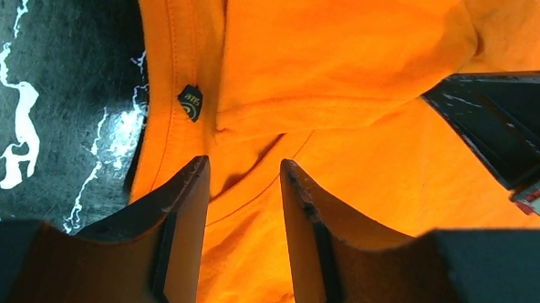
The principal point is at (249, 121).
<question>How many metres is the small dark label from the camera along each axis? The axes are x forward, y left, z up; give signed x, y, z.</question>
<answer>(0.167, 0.028, 0.011)</answer>
